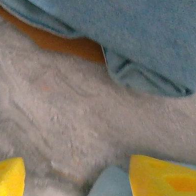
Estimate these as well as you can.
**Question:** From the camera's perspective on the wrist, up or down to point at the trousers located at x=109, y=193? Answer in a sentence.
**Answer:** Aiming the end effector at the trousers located at x=109, y=193 requires, in the camera image, a move down.

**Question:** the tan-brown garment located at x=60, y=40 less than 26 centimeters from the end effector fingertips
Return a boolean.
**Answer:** True

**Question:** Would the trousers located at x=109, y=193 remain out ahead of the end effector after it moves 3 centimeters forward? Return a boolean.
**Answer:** True

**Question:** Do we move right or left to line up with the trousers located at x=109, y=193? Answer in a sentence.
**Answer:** Compared with the jaws, the trousers located at x=109, y=193 is off to the right.

